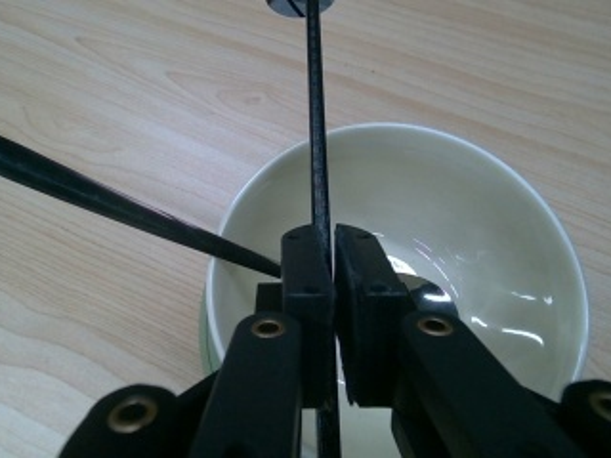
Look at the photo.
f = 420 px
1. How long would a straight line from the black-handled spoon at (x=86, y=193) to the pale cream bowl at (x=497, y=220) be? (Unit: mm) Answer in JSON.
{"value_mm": 143}
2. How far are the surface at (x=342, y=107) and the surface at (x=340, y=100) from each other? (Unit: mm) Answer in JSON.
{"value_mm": 6}
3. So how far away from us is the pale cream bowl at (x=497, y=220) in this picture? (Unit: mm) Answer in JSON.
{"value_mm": 161}
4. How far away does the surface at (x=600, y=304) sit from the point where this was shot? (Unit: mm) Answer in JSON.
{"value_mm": 202}
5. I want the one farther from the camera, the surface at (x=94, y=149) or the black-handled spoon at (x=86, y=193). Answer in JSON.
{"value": "surface at (x=94, y=149)"}
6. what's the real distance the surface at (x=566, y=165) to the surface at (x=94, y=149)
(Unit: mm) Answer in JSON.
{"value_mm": 269}
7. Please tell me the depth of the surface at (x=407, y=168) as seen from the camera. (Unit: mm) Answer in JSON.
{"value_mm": 170}
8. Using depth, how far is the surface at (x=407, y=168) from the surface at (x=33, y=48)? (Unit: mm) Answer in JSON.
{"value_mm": 269}
